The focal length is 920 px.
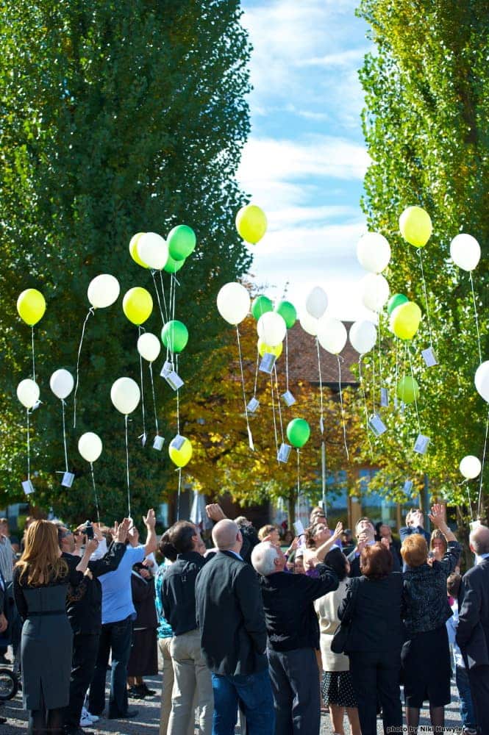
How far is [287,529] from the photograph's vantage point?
3238 centimetres

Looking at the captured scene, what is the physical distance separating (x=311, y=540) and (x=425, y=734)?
222 centimetres

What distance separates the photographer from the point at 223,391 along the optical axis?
83.2ft

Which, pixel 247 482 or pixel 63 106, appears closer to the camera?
pixel 63 106

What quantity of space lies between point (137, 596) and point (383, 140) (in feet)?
36.4

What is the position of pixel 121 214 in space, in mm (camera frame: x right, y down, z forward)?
(-2220, -2758, 16594)

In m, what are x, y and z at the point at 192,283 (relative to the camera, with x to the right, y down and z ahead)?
(-1.02, -1.65, 17.94)

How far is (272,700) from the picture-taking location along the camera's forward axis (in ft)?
20.7

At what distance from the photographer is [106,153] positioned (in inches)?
666

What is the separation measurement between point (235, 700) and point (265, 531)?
1.96m

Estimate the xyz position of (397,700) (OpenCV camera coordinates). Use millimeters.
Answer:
(1147, 2502, 6887)

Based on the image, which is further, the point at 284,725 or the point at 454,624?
the point at 454,624

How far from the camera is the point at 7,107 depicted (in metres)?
16.7

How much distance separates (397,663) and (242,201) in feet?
44.9

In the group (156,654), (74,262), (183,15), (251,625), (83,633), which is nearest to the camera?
(251,625)

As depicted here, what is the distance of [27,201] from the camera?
1638 centimetres

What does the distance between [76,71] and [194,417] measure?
10.6 metres

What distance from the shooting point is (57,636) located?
270 inches

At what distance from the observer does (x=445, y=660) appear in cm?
742

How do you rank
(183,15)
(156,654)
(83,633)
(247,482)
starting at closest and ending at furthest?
(83,633), (156,654), (183,15), (247,482)

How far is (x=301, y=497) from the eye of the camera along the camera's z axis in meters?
33.9

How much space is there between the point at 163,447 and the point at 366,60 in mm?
8676

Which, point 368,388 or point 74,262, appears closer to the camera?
point 74,262
